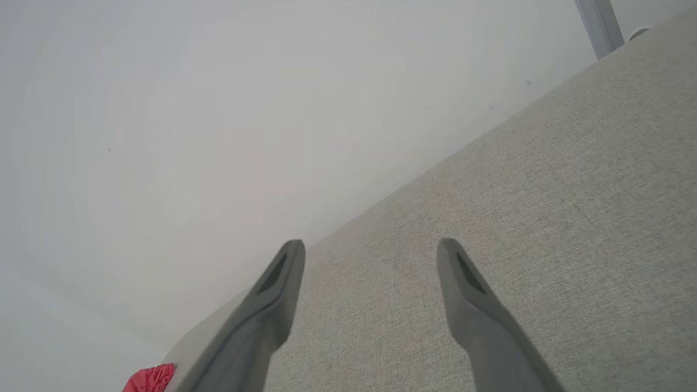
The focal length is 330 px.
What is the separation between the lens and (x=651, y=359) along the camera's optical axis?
0.480ft

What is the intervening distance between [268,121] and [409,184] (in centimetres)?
29.2

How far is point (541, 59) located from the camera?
0.497 meters

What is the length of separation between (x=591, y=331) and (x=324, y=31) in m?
0.497

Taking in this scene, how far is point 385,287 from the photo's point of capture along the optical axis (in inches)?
12.05

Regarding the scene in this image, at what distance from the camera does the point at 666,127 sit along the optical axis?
222 mm

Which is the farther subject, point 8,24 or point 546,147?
point 8,24

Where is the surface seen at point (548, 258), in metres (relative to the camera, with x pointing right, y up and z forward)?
(0.136, -0.042, 0.215)

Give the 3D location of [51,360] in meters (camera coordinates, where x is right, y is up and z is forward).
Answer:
(-0.788, -0.437, 0.871)

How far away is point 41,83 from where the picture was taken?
58.1 cm

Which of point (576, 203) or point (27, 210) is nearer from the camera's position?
point (576, 203)

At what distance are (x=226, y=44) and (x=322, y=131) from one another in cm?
20.4

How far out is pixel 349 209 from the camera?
2.211 ft

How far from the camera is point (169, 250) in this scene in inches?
30.62

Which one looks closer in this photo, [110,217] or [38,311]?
[110,217]

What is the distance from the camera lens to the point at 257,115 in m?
0.581

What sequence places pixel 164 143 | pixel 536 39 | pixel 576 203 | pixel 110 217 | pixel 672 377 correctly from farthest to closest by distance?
pixel 110 217 → pixel 164 143 → pixel 536 39 → pixel 576 203 → pixel 672 377

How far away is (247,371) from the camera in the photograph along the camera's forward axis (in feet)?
0.233

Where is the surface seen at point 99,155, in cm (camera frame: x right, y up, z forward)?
(-48.6, 7.9, 65.1)

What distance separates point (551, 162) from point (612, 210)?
0.260 feet

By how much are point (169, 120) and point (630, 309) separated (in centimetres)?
67.0

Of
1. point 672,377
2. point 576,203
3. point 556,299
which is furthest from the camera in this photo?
point 576,203

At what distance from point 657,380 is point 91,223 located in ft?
3.104
